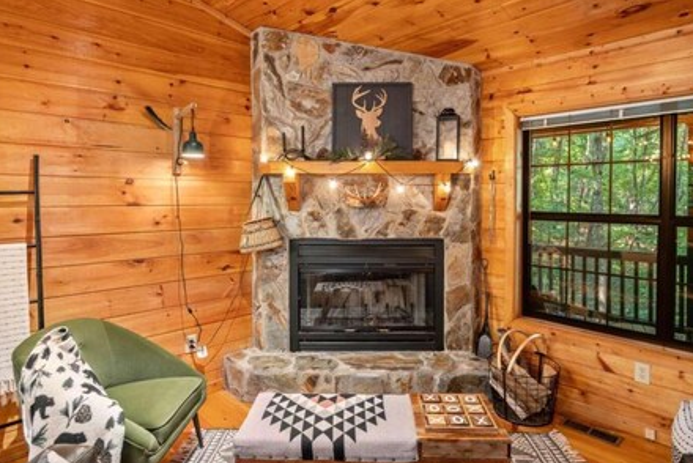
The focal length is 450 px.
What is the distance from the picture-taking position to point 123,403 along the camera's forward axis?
2306 millimetres

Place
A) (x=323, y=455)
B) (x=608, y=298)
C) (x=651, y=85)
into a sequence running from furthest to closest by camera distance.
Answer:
(x=608, y=298) > (x=651, y=85) > (x=323, y=455)

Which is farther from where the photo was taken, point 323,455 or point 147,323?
point 147,323

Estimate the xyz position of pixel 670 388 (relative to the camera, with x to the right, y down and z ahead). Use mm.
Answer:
(1913, 917, 2629)

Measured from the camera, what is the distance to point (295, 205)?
130 inches

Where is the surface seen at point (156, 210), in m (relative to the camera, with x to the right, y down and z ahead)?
(-1.28, -0.15, 3.08)

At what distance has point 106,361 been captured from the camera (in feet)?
8.24

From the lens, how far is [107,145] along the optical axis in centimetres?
285

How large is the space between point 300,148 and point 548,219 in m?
1.92

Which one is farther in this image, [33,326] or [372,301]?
[372,301]

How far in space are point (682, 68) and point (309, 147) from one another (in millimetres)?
2389

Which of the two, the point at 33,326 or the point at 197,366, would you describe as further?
the point at 197,366

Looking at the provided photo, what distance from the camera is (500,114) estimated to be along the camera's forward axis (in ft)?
10.8

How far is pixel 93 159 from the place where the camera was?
2.81 m

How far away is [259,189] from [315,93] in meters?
0.83

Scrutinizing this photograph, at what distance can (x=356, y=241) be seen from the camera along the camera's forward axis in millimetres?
3353

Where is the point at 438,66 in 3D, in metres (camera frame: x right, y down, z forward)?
(0.70, -1.24, 3.26)

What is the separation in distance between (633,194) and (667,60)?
844mm

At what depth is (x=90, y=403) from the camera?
74.9 inches

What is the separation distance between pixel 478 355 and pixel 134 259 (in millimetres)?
2497

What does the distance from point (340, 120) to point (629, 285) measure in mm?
2307

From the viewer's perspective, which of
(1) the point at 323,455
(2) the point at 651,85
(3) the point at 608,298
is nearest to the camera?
(1) the point at 323,455

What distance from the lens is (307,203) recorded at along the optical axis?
11.0 feet
